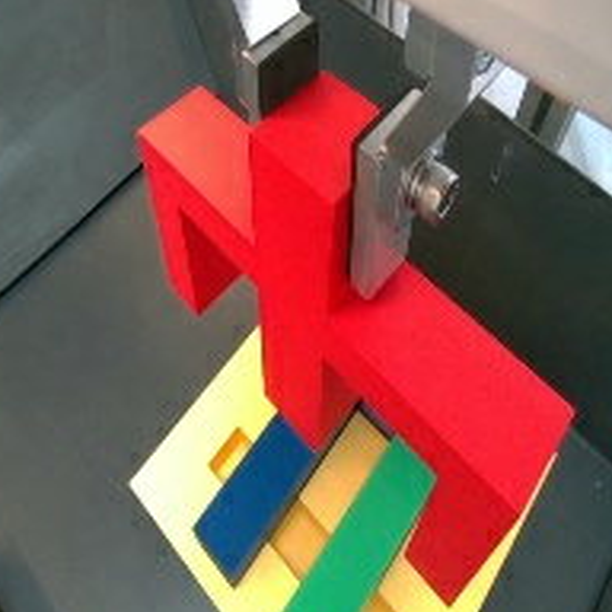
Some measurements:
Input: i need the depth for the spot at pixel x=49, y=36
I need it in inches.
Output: 19.8
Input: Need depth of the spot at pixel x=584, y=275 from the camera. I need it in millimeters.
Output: 383
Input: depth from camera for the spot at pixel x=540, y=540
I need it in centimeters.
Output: 40.5
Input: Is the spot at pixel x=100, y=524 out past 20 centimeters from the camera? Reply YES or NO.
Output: YES
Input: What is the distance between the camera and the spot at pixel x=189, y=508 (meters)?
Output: 0.357
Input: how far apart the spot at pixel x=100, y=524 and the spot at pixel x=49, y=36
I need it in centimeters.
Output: 36.5
